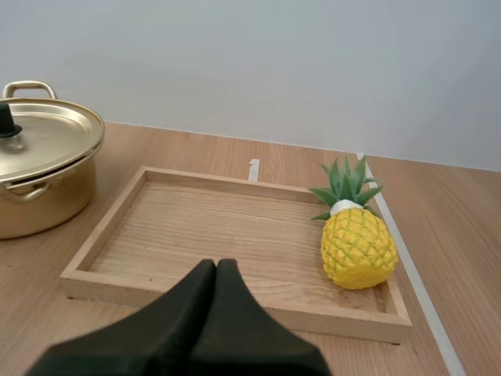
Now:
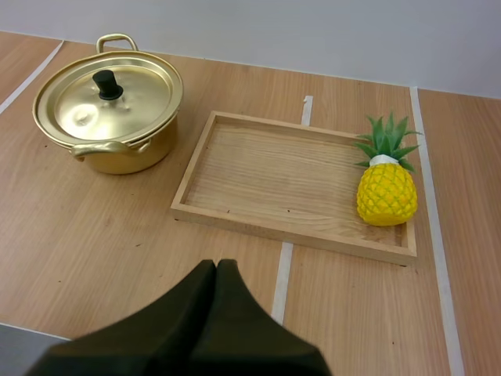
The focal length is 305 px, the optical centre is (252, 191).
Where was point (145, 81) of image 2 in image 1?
[56, 124]
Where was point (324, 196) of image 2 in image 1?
[280, 257]
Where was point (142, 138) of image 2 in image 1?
[31, 178]
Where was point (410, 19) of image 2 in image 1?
[347, 86]
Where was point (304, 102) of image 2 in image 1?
[251, 164]
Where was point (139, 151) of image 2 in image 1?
[27, 198]
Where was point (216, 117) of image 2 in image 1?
[146, 172]
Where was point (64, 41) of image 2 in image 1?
out of view
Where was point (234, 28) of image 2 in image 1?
[174, 93]
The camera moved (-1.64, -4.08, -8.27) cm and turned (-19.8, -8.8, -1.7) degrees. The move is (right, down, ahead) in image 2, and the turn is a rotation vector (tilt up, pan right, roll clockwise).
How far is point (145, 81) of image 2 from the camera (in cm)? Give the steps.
In image 1: (56, 124)
Lens distortion: small
Without the rotation = (56, 124) rotated by (19.8, 8.8, 1.7) degrees = (98, 5)
Disparity in y = 5 - 81 = -76 px
Pixels from centre = 5 - 191 = -186 px
Depth = (focal length * move down - pixels from centre * move ahead) / disparity = (305 * (-4.08) - (-186) * (-8.27)) / (-76) = (-1244.4 - 1538.22) / (-76) = -2782.62 / (-76) = 36.6 cm
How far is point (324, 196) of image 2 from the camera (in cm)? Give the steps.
In image 1: (280, 257)
Lens distortion: small
Without the rotation = (280, 257) rotated by (19.8, 8.8, 1.7) degrees = (328, 152)
Disparity in y = 152 - 196 = -44 px
Pixels from centre = 152 - 191 = -39 px
Depth = (focal length * move down - pixels from centre * move ahead) / disparity = (305 * (-4.08) - (-39) * (-8.27)) / (-44) = (-1244.4 - 322.53) / (-44) = -1566.93 / (-44) = 35.6 cm
